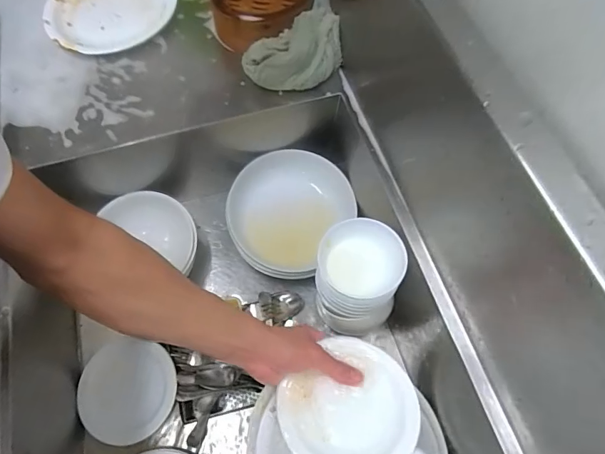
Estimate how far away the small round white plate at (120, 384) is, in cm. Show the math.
Opposite edges: (126, 336), (126, 447)
True size ≈ 17.0 cm
Size in pixels = 447 - 336 = 111 px
Focal length ≈ 430 px
Distance = focal length · true size / size in pixels = 430 · 17.0 / 111 = 65.9 cm
